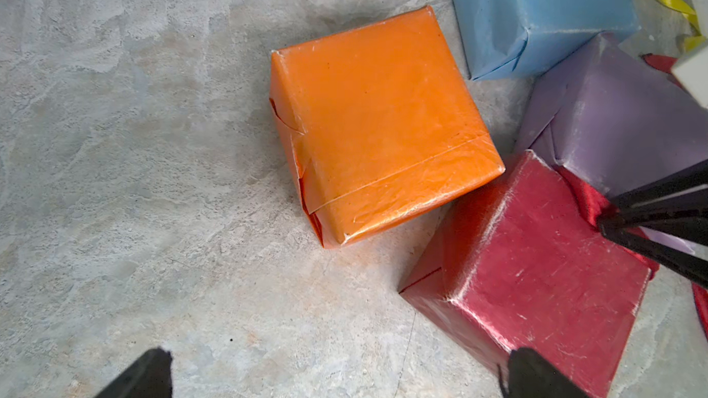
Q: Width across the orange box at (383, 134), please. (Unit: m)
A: Looks like 0.140 m.
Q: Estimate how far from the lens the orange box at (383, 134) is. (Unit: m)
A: Around 0.235 m.
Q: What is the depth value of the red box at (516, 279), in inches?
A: Estimated at 9.3 in.
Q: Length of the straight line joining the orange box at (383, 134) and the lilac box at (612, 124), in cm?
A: About 20.0 cm, straight-line.
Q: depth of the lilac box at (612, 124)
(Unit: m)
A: It's about 0.282 m away.
